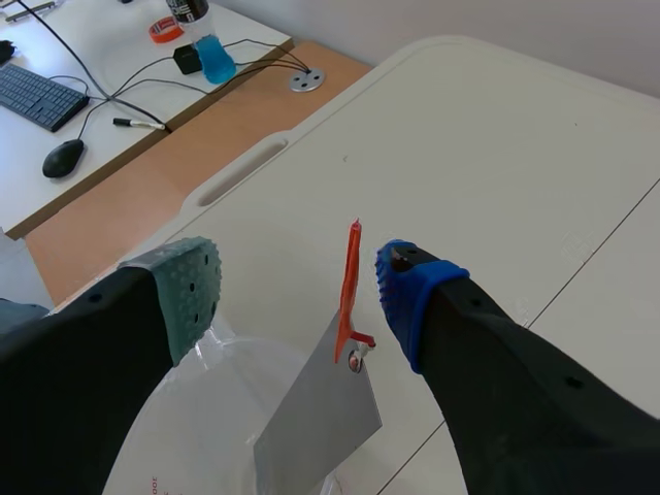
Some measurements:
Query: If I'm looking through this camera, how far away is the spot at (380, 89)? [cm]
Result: 40.0 centimeters.
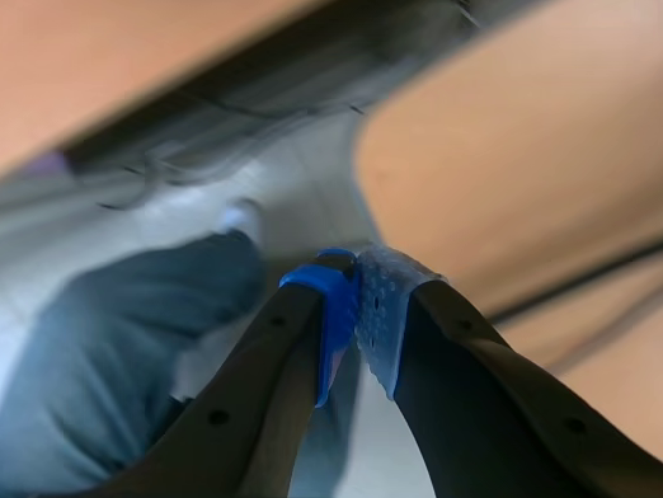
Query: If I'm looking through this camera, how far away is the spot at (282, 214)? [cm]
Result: 111.0 centimeters.
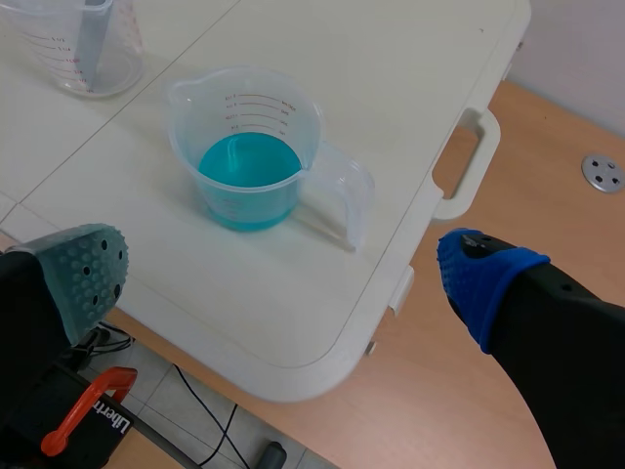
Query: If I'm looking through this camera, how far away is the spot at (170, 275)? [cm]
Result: 28.2 centimeters.
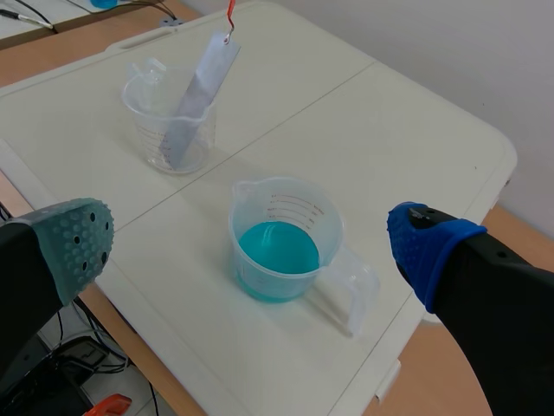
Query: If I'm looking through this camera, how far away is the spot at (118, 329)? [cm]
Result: 30.0 centimeters.
